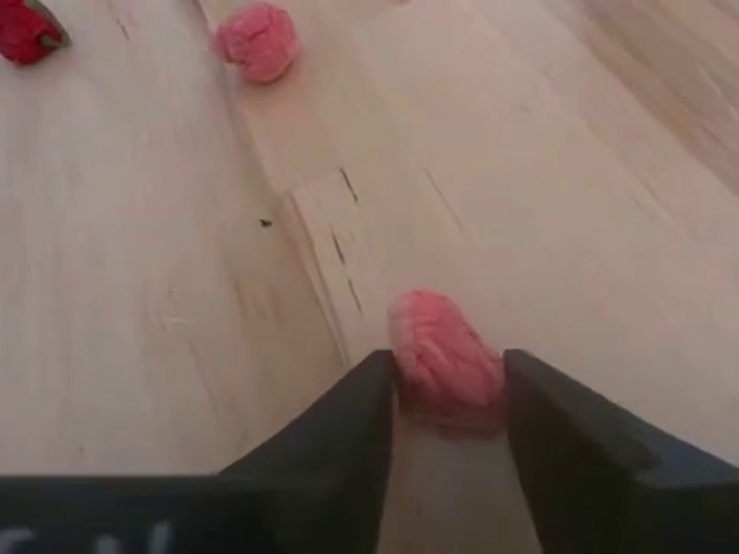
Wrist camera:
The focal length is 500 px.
Query: Which is nearer to us in this shot, the surface at [143, 193] or the pink raspberry near [445, 357]?
Result: The pink raspberry near [445, 357]
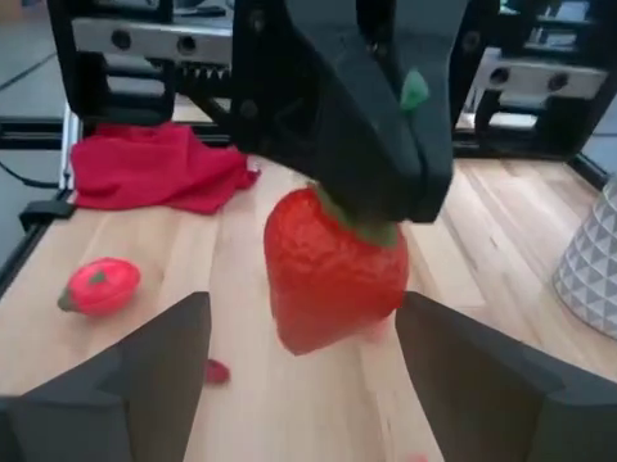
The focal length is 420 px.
Query: Which is nearer to us in this shot, the red strawberry near [334, 267] or the surface at [413, 265]?
Result: The red strawberry near [334, 267]
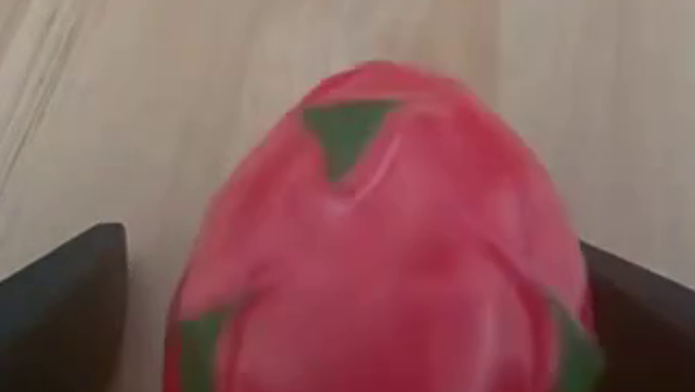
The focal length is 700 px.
Query: Which is nearer to us in this shot, the surface at [434, 358] or the surface at [159, 260]?
Result: The surface at [434, 358]
